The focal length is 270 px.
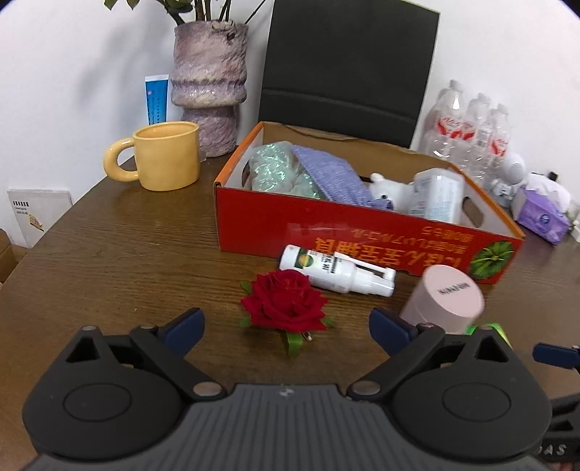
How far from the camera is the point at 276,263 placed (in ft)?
0.831

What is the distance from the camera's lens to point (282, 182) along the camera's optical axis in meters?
0.286

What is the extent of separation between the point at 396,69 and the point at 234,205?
13.13 inches

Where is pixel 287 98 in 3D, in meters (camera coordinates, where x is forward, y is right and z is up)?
(0.372, -0.001, 0.222)

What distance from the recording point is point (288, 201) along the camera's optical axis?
21.5cm

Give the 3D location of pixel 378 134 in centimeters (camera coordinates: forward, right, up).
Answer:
(39.7, 14.6, 17.6)

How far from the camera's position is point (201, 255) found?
0.251m

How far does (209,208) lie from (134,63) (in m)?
0.435

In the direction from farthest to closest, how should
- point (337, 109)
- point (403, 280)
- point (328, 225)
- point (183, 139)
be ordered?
point (337, 109), point (183, 139), point (403, 280), point (328, 225)

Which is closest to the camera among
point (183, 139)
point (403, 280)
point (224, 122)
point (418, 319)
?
point (418, 319)

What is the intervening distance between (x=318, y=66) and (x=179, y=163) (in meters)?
0.247

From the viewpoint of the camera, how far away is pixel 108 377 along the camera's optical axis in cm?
5.4

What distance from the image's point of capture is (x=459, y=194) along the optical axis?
233 mm

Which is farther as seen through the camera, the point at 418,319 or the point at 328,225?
the point at 328,225

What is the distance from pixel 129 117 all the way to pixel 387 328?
65.0 cm

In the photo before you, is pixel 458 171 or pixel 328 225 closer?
pixel 328 225

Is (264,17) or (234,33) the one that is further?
(264,17)

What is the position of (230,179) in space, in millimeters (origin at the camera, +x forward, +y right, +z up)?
(241, -53, 59)

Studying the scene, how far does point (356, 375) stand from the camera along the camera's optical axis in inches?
6.72

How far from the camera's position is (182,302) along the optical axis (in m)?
0.203

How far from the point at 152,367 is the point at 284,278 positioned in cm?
13.2

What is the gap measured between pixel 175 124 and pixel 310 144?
21.5 centimetres

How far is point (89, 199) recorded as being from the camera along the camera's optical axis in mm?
309
